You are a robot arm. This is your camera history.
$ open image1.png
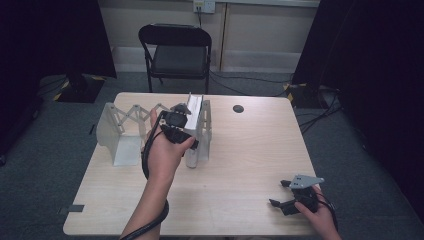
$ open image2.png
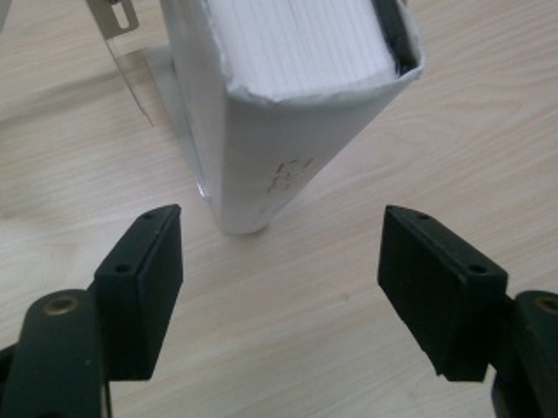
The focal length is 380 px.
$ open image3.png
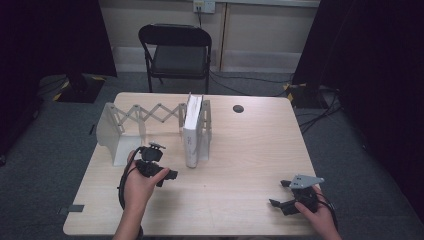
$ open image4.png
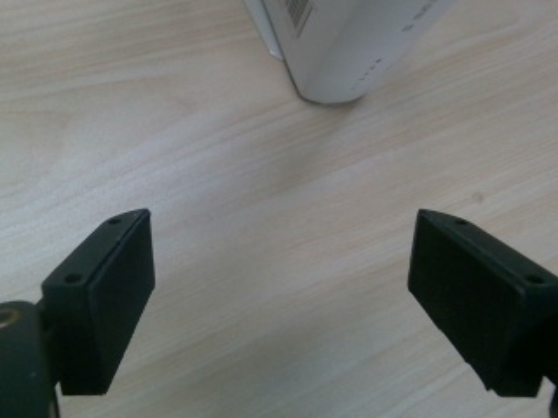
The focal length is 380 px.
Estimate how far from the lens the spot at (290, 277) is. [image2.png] around 0.275m
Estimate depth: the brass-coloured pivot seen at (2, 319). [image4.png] around 0.059m
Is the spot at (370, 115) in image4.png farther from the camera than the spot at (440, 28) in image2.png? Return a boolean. false
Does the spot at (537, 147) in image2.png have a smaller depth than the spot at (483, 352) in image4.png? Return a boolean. false
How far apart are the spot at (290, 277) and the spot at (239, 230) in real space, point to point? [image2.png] around 0.053m
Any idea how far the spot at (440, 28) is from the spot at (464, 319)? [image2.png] around 0.328m
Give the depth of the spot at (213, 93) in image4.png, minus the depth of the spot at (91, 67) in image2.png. -0.107m
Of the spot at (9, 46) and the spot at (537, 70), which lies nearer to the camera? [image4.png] the spot at (9, 46)
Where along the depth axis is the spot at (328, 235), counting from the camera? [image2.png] around 0.285m
